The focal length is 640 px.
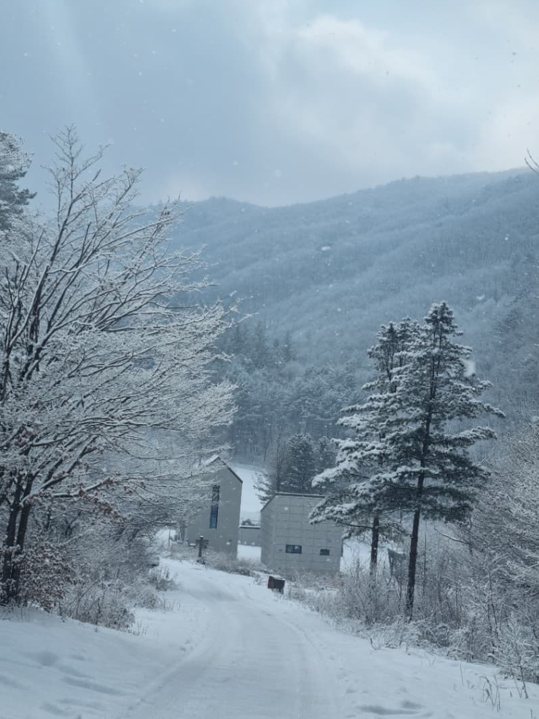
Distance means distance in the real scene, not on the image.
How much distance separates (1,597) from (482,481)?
14592 millimetres

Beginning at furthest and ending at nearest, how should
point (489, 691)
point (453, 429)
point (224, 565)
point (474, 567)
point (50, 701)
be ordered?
point (453, 429) → point (224, 565) → point (474, 567) → point (489, 691) → point (50, 701)

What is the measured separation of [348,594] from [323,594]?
561cm

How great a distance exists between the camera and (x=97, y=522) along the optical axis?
43.3 ft

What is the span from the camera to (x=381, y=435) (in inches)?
900

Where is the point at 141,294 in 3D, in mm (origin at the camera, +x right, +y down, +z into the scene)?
(-1973, -1002, 9852)

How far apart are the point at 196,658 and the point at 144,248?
6.52m

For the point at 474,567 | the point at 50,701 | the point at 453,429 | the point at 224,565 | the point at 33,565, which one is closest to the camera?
the point at 50,701

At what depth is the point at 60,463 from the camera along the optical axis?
8931 mm

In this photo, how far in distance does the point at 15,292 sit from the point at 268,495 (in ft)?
210

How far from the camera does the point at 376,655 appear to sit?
39.1 feet

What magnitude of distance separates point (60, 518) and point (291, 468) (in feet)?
174

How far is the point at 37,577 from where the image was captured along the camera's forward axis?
1001 cm

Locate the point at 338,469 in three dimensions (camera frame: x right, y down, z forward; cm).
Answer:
(238, 379, 2209)

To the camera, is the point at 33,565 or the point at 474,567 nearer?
the point at 33,565

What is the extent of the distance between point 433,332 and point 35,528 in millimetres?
12707

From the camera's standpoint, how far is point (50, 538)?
13575mm

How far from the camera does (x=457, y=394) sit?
1947cm

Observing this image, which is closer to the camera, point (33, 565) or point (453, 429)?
point (33, 565)

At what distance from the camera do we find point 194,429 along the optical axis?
10.4 meters

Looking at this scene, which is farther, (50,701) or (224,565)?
(224,565)

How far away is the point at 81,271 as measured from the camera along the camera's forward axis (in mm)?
9765

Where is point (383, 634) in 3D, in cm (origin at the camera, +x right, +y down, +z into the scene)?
(268, 644, 1510)
